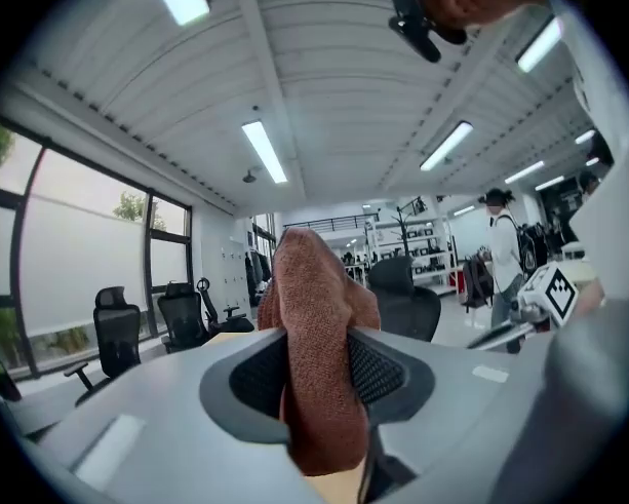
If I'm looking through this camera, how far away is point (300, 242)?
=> 0.11m
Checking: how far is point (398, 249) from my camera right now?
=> 3.04m
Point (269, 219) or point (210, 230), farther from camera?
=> Point (269, 219)
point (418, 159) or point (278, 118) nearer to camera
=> Point (278, 118)
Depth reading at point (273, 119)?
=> 1.40m
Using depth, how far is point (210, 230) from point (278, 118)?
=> 2.32m
